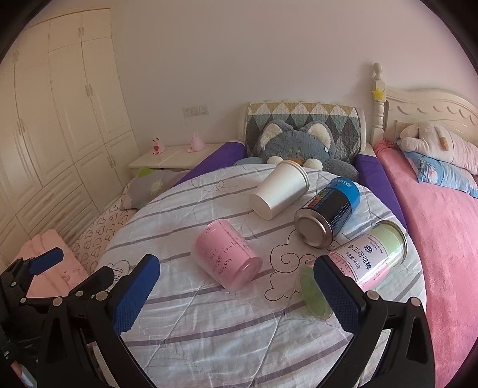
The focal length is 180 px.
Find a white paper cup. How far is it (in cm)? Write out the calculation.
Position in the image: (279, 191)
Opposite edges: (256, 213), (302, 168)
Size in the image = sqrt((302 - 256)**2 + (213 - 168)**2) = 64 px
Physical size ~ 11.0 cm
Depth = focal length * physical size / size in the image = 180 * 11.0 / 64 = 30.9 cm
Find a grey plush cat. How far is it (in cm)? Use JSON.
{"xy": [296, 143], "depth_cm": 82.0}
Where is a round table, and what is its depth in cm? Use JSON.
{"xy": [209, 352], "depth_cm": 14.7}
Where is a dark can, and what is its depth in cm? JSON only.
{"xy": [327, 213], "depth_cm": 21.2}
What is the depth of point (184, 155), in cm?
133.8
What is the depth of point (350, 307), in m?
0.061
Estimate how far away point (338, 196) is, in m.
0.229
